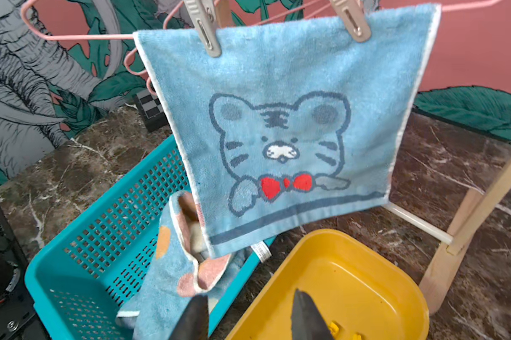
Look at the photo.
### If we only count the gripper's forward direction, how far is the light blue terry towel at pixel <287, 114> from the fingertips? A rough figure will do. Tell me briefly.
197 millimeters.

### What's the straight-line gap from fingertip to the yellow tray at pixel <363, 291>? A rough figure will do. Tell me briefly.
Looks like 351 millimeters.

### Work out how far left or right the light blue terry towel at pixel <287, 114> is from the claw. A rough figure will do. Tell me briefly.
Looks like 38 millimeters to the right.

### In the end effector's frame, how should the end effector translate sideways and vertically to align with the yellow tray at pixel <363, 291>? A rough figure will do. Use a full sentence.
It's 156 millimeters to the right and 245 millimeters down in the gripper's frame.

